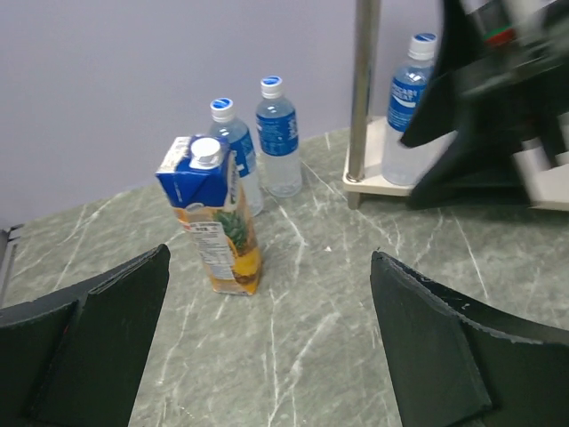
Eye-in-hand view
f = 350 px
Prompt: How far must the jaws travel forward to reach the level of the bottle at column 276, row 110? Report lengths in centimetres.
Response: 36.9 centimetres

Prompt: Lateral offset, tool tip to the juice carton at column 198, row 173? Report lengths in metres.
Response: 0.080 metres left

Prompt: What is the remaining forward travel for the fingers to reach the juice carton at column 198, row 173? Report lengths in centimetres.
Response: 16.8 centimetres

